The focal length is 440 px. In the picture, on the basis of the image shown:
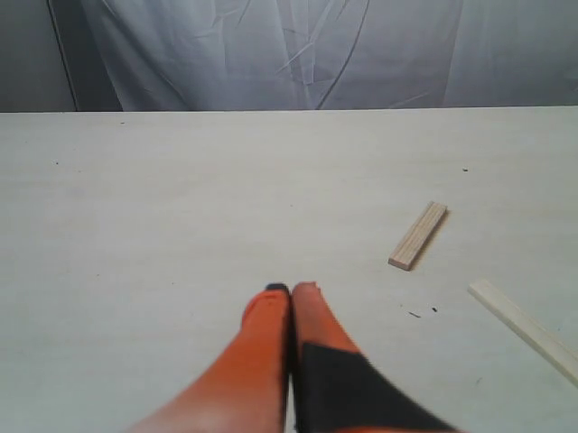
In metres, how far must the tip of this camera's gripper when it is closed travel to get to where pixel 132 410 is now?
0.215

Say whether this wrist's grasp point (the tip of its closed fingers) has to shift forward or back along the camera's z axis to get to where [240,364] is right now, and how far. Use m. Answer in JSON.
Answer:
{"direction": "back", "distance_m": 0.042}

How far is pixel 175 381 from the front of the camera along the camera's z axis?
11.76 inches

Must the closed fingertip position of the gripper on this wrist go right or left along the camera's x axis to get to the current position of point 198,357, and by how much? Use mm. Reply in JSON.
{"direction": "left", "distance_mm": 64}

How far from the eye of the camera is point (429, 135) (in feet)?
2.028

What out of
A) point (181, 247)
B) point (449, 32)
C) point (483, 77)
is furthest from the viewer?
point (483, 77)

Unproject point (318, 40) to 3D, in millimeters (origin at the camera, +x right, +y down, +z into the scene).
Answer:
(51, -263, 748)

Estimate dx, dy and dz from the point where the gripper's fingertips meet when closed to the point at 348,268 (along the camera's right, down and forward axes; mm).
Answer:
(52, 32, 273)

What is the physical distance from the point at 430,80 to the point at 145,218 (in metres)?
0.580

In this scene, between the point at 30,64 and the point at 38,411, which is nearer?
the point at 38,411

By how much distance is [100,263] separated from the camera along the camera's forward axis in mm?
390

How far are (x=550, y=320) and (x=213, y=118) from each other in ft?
1.579

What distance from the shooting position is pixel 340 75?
785mm

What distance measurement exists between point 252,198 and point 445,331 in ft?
0.769

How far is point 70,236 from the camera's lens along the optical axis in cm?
42.0

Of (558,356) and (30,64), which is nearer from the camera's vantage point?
(558,356)

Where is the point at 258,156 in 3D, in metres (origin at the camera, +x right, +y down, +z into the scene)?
(-0.036, -0.051, 0.557)

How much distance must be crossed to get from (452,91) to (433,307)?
567 millimetres

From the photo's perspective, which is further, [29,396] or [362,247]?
[362,247]

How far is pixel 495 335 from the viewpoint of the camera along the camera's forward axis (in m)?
0.336

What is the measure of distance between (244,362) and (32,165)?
0.539 meters

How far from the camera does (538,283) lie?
38.2 cm

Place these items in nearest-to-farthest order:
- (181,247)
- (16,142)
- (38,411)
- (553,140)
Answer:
(38,411) < (181,247) < (16,142) < (553,140)

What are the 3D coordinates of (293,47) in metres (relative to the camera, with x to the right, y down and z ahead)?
(0.009, -0.253, 0.755)

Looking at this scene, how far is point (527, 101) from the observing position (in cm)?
83.4

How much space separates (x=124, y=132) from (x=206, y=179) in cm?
17.2

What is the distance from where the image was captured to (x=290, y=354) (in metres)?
0.102
